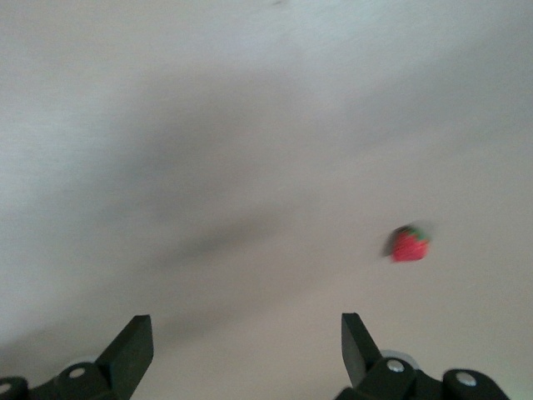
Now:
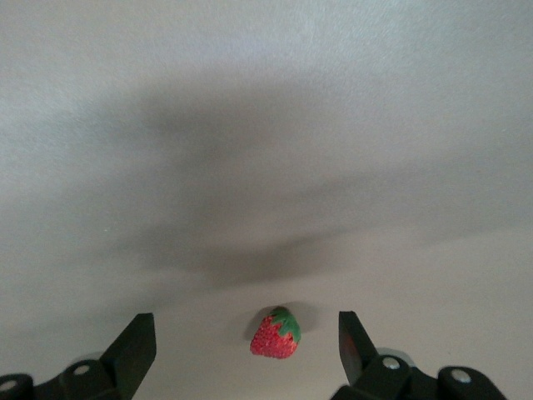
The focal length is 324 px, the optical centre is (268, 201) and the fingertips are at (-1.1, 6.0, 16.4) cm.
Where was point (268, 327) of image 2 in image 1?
[405, 238]
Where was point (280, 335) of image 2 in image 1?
[417, 242]
